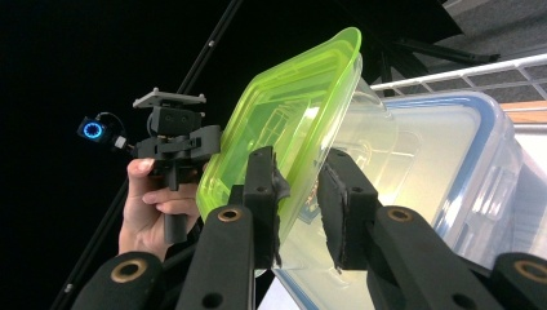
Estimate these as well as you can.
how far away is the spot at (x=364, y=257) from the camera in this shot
about 7.8 centimetres
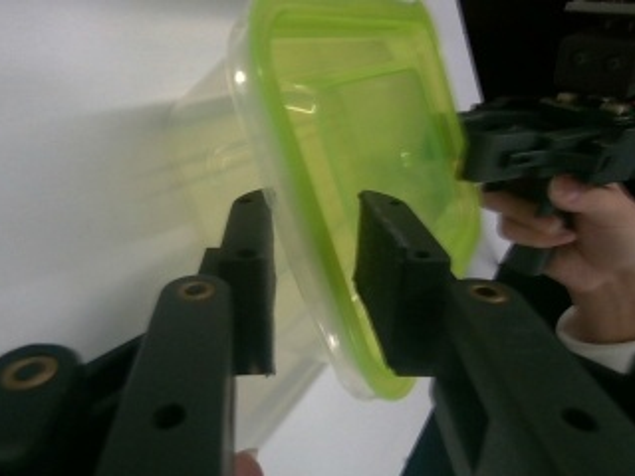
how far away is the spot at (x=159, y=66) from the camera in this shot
about 12.7 centimetres
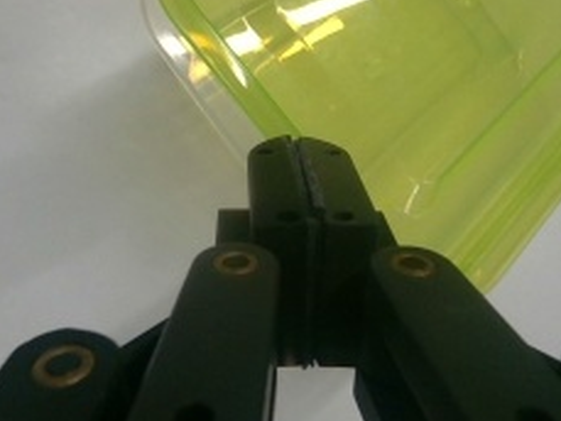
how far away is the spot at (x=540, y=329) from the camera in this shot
about 18.9 centimetres
